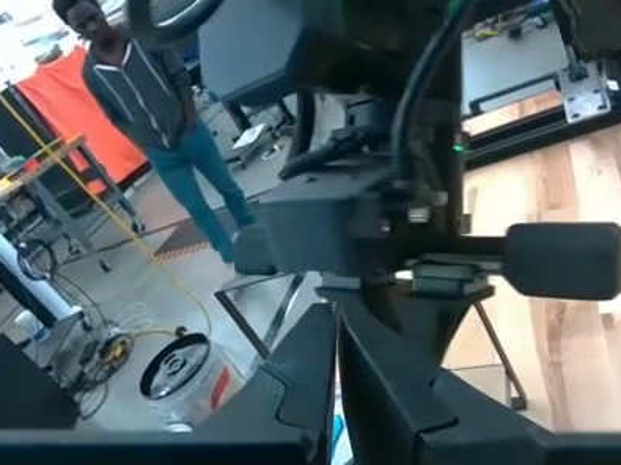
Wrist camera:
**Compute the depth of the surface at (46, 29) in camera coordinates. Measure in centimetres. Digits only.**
486.6

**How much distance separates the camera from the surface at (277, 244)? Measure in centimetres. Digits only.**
21.1

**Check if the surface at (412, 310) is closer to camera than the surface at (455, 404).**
No

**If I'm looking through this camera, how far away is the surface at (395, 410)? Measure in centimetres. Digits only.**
6.6

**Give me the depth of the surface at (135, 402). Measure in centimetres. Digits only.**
237.7

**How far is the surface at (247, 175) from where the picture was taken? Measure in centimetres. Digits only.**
430.0

